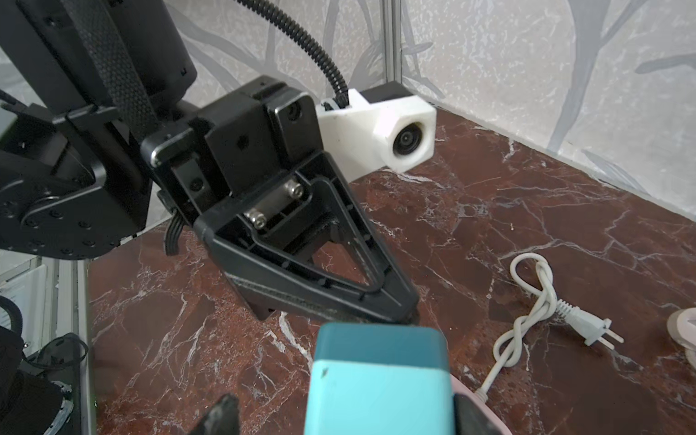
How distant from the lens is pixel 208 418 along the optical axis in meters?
0.077

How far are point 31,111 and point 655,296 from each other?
54.2 cm

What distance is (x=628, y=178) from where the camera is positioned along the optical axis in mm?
468

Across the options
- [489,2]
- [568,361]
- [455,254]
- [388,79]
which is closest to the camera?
[568,361]

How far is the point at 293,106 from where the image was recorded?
0.131 metres

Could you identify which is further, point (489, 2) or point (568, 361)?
point (489, 2)

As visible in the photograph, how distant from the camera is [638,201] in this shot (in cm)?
42.6

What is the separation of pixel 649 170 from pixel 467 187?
23.8 centimetres

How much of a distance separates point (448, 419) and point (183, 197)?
122 mm

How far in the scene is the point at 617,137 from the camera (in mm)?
458

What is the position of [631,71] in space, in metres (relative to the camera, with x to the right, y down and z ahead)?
(0.365, -0.175, 0.416)

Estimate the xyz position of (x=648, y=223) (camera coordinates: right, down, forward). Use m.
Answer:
(0.381, 0.008, 0.402)

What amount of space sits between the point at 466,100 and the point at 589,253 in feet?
1.229

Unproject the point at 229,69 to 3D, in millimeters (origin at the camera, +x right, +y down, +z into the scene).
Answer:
(-220, -255, 577)

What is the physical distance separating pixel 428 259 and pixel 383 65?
52.4 centimetres

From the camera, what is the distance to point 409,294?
0.366 feet

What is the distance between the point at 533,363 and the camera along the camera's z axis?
31.4 cm

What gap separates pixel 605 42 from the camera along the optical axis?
1.395 feet

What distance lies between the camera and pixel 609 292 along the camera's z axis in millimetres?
351

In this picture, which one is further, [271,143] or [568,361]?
[568,361]

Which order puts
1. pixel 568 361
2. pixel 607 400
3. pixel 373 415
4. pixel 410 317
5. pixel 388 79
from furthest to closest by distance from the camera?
pixel 388 79 → pixel 568 361 → pixel 607 400 → pixel 410 317 → pixel 373 415

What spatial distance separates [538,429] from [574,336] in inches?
4.05

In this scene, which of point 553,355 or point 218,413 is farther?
point 553,355
